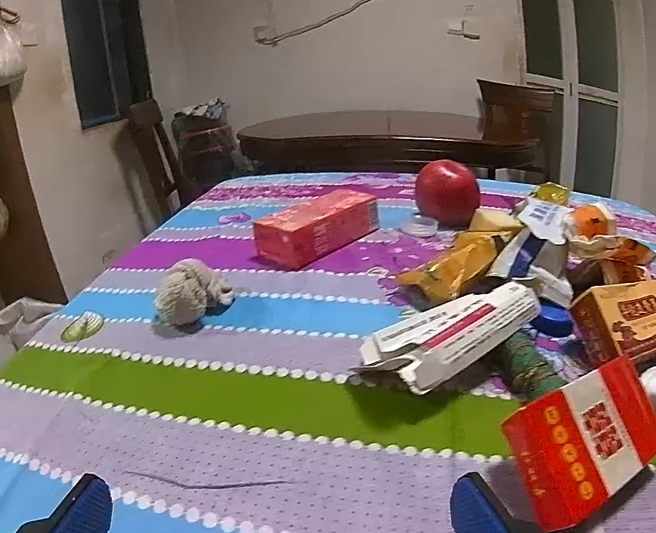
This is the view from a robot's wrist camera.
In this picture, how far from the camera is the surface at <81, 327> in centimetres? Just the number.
32.1
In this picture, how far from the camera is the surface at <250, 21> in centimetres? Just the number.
211.8
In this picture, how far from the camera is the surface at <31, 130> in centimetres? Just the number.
114.9
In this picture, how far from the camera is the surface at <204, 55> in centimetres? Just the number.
222.8
